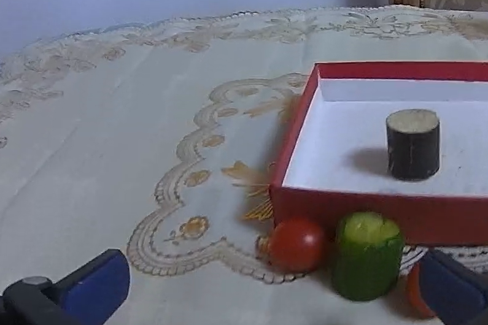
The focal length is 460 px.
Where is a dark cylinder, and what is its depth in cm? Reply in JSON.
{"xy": [412, 145], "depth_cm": 26.3}
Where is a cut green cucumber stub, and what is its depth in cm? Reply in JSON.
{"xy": [366, 256], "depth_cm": 19.1}
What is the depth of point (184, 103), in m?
0.42
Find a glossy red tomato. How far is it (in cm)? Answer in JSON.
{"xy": [297, 243], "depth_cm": 21.2}
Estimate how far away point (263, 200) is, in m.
0.27
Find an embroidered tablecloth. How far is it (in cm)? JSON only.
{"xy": [42, 148], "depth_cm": 36.7}
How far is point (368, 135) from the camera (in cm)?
33.0
